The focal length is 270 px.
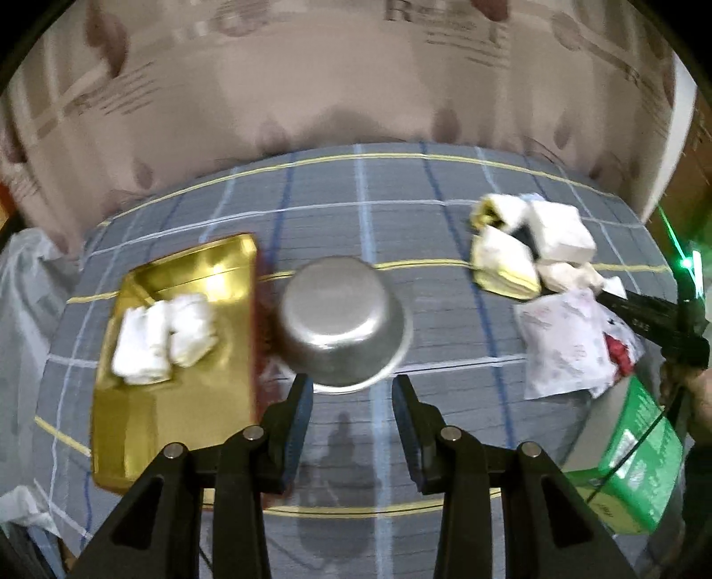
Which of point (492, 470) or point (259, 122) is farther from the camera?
point (259, 122)

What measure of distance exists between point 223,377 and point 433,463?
200 mm

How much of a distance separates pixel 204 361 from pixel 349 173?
308 mm

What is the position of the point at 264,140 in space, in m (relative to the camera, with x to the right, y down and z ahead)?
(-0.139, -0.264, 0.361)

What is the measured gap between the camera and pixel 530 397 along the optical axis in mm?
185

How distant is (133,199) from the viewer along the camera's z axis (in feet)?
1.345

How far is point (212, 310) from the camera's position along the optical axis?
0.231 meters

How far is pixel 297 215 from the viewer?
0.320 m

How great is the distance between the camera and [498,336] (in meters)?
0.219

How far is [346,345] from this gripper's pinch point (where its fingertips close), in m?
0.058

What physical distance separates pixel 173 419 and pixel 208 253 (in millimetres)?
167

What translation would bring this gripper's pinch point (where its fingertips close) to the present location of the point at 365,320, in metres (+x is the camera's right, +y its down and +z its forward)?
(0.010, -0.025, 0.063)

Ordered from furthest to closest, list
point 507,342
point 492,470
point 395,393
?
point 507,342
point 395,393
point 492,470

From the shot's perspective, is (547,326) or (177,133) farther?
(177,133)

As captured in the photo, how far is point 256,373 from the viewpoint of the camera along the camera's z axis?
0.167m

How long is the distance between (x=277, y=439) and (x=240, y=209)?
13.45 inches

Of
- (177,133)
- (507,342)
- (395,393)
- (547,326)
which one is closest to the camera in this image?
(395,393)

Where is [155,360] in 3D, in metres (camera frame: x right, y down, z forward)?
(-0.176, 0.049, 0.197)

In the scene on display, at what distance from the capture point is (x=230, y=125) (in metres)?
0.328

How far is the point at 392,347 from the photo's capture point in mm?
212

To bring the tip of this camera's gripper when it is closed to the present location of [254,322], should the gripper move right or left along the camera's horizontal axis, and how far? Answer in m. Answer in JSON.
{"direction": "left", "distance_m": 0.068}

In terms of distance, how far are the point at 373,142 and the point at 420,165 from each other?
0.295 ft

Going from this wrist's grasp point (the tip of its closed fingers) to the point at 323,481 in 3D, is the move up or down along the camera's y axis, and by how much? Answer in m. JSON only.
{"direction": "down", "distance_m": 0.091}

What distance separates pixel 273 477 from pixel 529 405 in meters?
0.211

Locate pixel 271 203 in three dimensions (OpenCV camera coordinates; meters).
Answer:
(-0.107, -0.139, 0.339)

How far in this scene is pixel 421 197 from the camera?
1.079 feet
